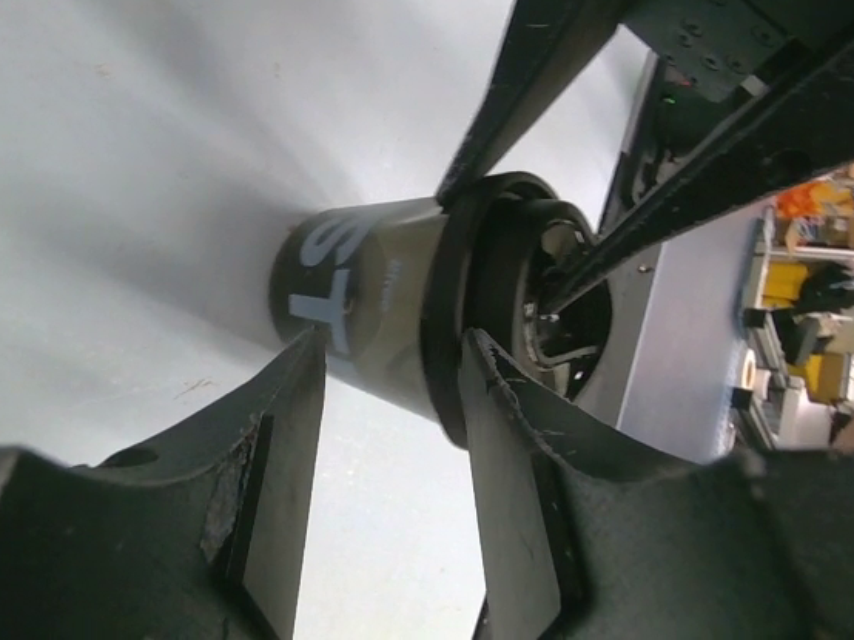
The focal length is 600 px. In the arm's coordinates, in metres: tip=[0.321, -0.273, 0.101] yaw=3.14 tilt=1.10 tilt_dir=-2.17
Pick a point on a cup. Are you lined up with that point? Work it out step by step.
Cup: at (356, 284)
Going straight down, the gripper lands at: (193, 316)
Offset right in the image ≈ 0.025 m
Offset up in the image ≈ 0.012 m
Image right, in the arm's axes = (cos(yaw), sin(yaw)) = (cos(3.14), sin(3.14)) = (-1.000, 0.002)
Image up, in the arm's axes = (-sin(yaw), cos(yaw)) = (-0.002, -1.000)
Move = offset right * image right + offset up * image up = 0.025 * (-1.000, 0.002) + 0.012 * (-0.002, -1.000) = (-0.025, -0.012) m
New position = tip + move = (0.321, -0.273) + (-0.025, -0.012) = (0.296, -0.285) m
Length of the move = sqrt((-0.025)^2 + (-0.012)^2) = 0.028 m
Lined up (within 0.02 m)? 0.028 >= 0.02, so no
